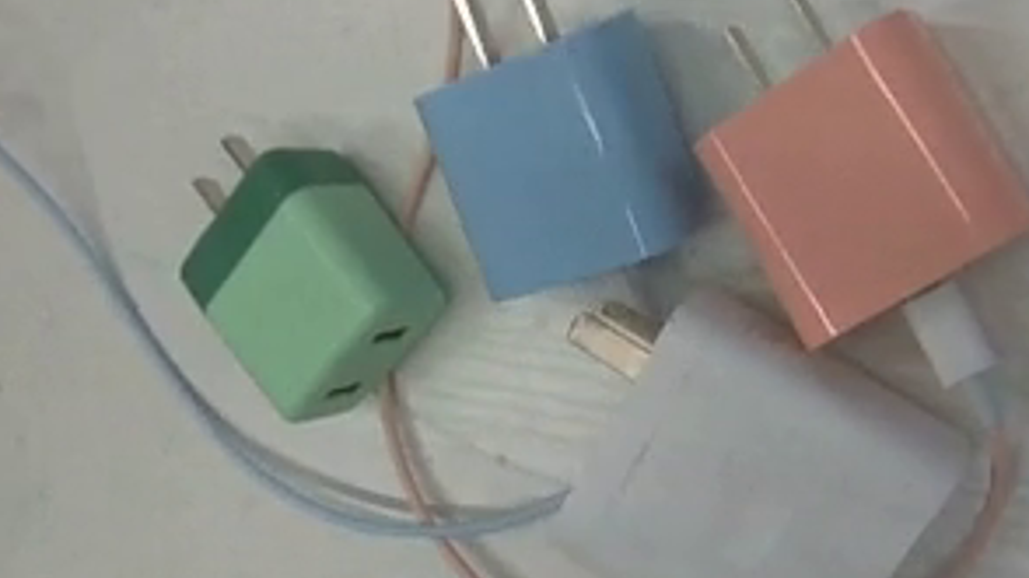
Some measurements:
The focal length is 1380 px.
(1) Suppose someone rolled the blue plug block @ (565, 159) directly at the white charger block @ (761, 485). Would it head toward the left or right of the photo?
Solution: right
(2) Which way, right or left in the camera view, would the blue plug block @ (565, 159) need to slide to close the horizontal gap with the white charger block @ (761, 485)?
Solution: right
